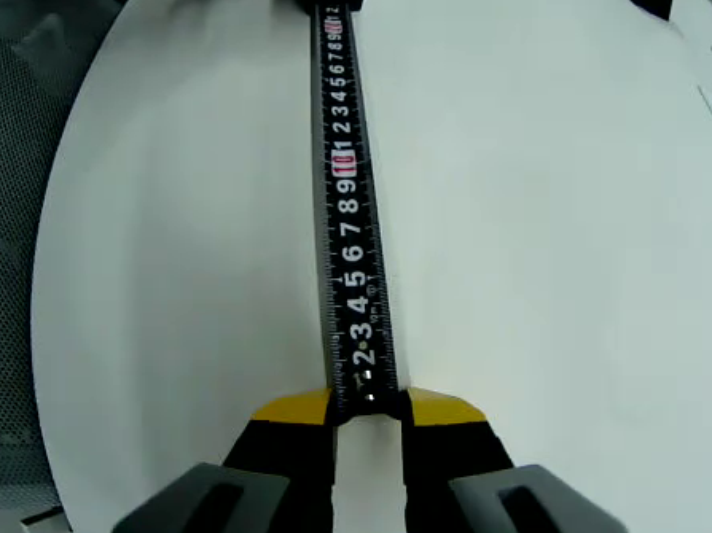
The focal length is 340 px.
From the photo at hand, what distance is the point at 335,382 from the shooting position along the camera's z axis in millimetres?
116

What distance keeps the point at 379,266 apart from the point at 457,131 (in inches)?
3.29

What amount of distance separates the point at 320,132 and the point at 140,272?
11.2cm

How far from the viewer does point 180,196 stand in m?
0.151

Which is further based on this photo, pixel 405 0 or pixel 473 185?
pixel 405 0

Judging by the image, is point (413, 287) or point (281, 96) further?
point (281, 96)

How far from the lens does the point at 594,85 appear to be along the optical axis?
16.5 cm

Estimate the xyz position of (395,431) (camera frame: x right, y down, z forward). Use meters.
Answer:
(0.016, 0.068, 0.127)

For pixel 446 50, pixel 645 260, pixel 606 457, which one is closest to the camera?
pixel 606 457

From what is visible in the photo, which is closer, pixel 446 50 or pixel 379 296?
pixel 379 296

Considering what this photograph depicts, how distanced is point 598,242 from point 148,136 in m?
0.256

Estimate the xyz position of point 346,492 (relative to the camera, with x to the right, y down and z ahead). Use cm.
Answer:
(-0.4, 9.8, 12.2)

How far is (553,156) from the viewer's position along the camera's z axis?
0.153 m

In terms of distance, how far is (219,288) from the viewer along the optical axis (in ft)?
0.464

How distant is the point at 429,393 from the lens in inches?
4.10

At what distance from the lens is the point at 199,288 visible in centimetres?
14.1

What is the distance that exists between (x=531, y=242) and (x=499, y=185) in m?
0.032

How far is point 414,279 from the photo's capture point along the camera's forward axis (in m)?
0.141

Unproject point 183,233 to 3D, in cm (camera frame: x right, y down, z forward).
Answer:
(-8.3, -1.4, 14.7)

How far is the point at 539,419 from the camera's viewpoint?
12.7cm

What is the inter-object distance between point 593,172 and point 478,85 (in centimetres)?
8.3

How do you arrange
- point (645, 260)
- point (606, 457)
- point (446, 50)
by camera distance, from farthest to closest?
point (446, 50)
point (645, 260)
point (606, 457)

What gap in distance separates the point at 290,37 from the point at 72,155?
170 mm
